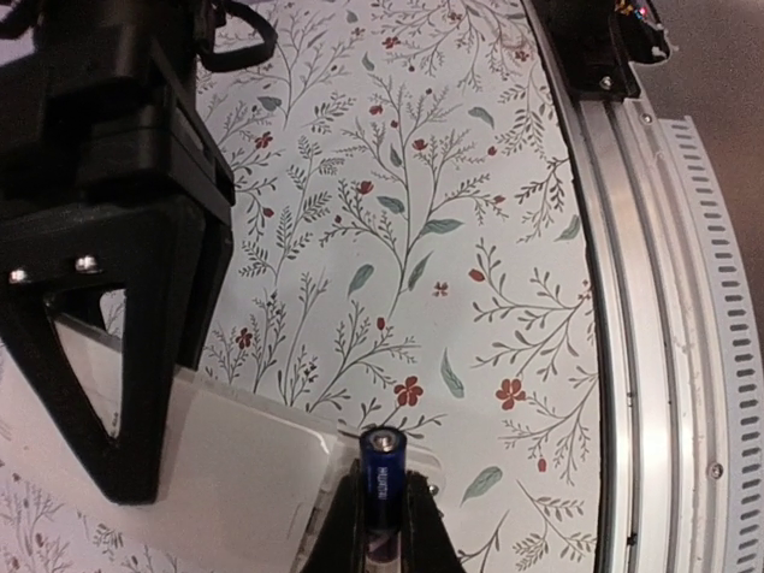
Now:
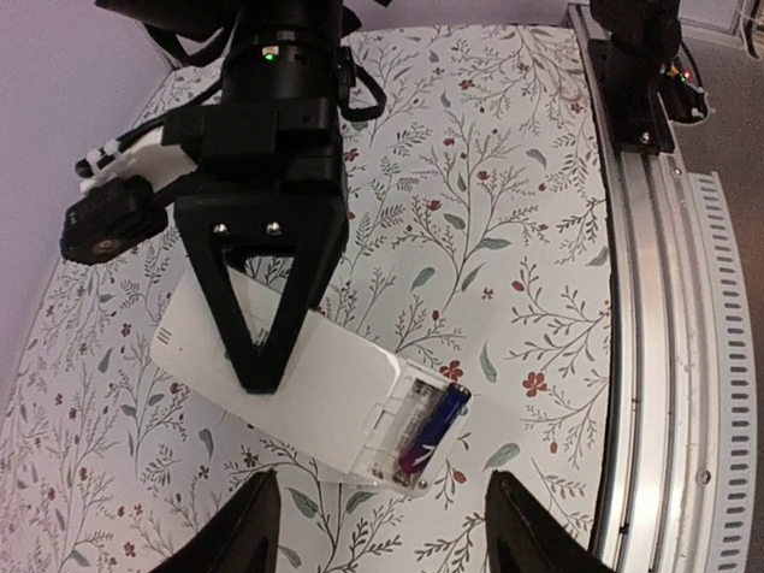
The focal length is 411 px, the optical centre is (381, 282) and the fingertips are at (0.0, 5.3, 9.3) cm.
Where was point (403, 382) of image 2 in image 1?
[334, 468]
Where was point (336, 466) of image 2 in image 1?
out of view
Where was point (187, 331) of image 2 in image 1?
[29, 421]
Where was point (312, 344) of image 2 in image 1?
[191, 427]
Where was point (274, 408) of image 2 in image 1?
[162, 522]
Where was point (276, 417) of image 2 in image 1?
[168, 533]
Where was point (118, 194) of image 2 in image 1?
out of view
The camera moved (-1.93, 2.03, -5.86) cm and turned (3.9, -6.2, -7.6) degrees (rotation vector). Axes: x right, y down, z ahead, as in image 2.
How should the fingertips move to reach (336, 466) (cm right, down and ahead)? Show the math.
Same point in image 1: out of view, so can't triangulate
Depth by eye ≈ 15.6 cm
Right of the camera ≈ -1.8 cm
Down from the camera ≈ 7.5 cm
From the fingertips = (right, down, depth) - fingertips = (-1.8, 7.5, 15.6) - (0.0, 5.3, 9.3) = (-1.8, 2.2, 6.3) cm
Between the fingers? no
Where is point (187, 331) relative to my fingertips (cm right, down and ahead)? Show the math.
Same point in image 1: (29, 421)
Lens distortion: too large to triangulate
Depth by eye ≈ 15.7 cm
Right of the camera ≈ -8.1 cm
Down from the camera ≈ 2.0 cm
From the fingertips = (right, down, depth) - fingertips = (-8.1, 2.0, 15.7) - (0.0, 5.3, 9.3) = (-8.1, -3.3, 6.4) cm
Between the fingers? no
